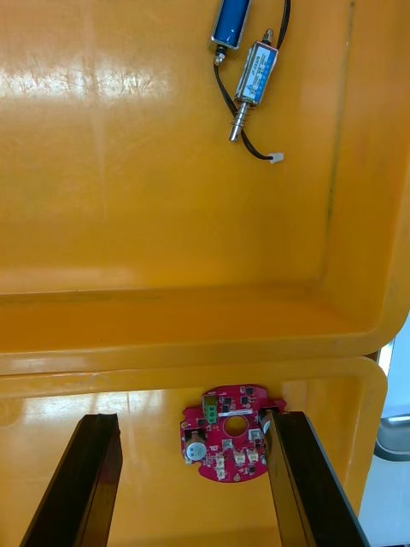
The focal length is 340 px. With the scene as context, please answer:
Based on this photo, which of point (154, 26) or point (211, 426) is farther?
point (211, 426)

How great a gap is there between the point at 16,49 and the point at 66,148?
0.186 ft

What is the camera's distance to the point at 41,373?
0.181 m

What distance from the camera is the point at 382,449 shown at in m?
0.274

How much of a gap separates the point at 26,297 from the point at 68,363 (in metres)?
0.076

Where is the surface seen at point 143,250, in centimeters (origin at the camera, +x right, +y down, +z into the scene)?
(-3.7, -1.0, 22.9)

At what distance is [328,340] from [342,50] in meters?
0.172

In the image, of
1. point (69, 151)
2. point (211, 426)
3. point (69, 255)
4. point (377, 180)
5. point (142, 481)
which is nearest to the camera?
point (377, 180)

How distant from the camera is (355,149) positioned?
0.200 meters

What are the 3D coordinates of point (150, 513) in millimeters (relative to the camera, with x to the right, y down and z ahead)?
(-43, 232, 310)

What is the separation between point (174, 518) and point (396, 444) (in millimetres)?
213

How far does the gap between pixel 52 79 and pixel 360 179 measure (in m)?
0.189

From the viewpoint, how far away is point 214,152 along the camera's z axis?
0.695ft

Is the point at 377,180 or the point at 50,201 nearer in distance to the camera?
the point at 377,180

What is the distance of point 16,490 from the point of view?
289 mm

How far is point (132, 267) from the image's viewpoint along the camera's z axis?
0.761ft

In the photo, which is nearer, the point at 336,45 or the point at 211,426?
the point at 336,45

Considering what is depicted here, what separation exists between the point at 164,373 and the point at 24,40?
0.201 metres

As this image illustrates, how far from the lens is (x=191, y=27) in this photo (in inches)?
7.43

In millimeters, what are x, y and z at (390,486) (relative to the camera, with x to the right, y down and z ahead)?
(189, 216, 324)

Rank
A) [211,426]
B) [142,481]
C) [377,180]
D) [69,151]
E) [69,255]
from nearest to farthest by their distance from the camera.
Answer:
[377,180], [69,151], [69,255], [211,426], [142,481]

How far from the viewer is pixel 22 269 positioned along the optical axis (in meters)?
0.226

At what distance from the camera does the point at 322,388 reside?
255 millimetres
